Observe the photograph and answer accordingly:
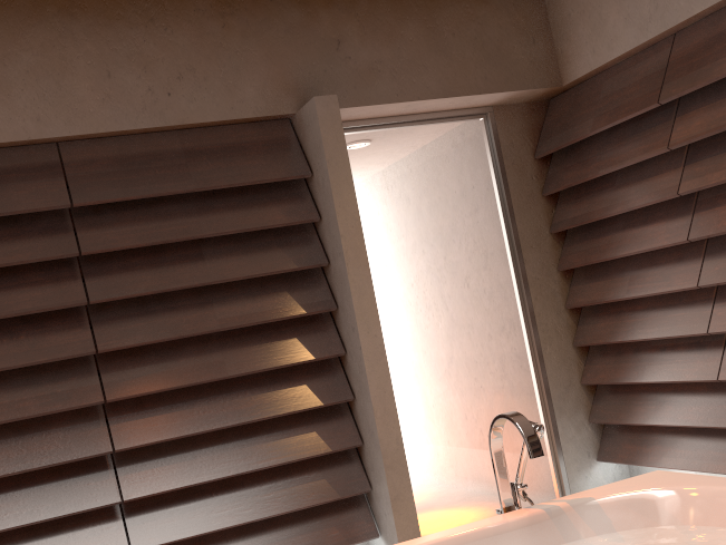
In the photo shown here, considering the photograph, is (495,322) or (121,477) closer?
(121,477)

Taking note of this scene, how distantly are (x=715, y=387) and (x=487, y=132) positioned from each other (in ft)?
5.37

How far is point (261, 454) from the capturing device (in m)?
3.94

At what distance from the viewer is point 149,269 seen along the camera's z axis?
3899 millimetres

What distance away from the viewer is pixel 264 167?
4094mm

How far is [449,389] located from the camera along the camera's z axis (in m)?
4.63

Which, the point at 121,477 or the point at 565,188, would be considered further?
the point at 565,188

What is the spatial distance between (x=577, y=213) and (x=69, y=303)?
236 centimetres

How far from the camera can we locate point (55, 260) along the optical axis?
3831mm

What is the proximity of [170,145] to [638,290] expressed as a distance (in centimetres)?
210

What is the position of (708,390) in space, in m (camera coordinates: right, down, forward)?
(1.43, 0.49, 4.11)

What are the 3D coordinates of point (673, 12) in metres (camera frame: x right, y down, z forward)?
(1.24, -1.04, 3.95)

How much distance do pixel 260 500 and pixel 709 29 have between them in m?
2.56

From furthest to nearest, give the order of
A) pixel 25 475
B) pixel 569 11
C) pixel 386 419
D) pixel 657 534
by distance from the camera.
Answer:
pixel 569 11
pixel 386 419
pixel 25 475
pixel 657 534

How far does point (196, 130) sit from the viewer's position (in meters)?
4.14

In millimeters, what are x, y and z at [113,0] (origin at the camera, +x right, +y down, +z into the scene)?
(-1015, -1106, 4001)

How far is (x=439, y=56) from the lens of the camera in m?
4.50

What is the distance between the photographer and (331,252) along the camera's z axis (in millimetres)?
4083

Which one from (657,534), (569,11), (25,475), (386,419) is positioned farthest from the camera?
(569,11)

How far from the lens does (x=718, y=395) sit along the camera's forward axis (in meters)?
4.04

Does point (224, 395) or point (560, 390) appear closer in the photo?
point (224, 395)

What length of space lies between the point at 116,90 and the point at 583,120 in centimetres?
209

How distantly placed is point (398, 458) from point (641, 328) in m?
1.27
